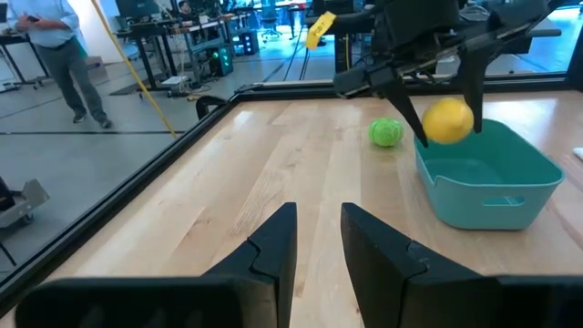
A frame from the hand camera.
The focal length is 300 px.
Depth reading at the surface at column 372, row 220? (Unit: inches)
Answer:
3.5
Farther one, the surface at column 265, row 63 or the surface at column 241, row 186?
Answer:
surface at column 265, row 63
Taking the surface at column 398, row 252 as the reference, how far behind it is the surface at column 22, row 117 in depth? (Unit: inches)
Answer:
144.8
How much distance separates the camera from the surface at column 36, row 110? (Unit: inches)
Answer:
155.1
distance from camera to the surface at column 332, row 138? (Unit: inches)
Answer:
19.5
